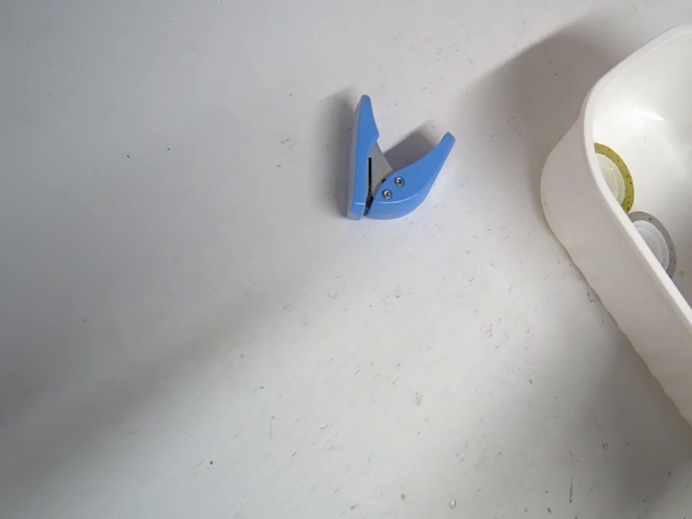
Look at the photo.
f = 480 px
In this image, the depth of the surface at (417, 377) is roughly 9.3 in.
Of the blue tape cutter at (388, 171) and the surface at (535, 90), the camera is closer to the blue tape cutter at (388, 171).
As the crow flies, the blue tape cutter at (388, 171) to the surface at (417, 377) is 3.8 in.
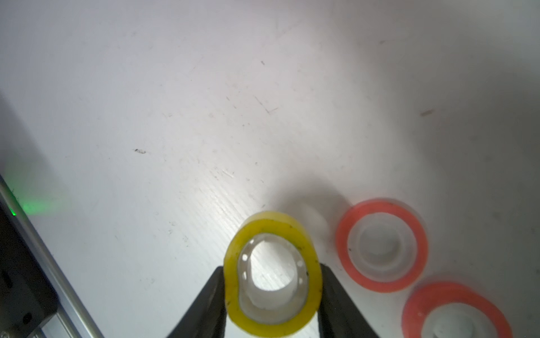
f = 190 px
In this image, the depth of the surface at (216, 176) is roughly 5.3 in.
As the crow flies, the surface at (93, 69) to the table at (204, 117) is 4.0 in.
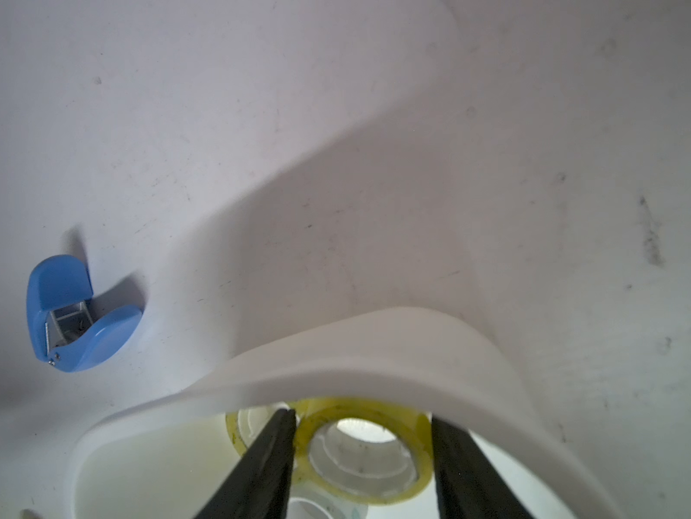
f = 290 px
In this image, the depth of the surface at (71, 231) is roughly 6.8 in.
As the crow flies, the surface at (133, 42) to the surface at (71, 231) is 4.1 in.
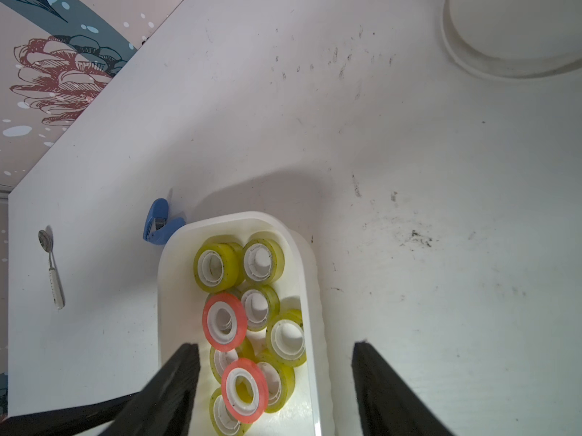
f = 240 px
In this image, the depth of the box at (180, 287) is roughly 10.1 in.
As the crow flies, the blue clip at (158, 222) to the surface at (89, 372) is 11.5 in.
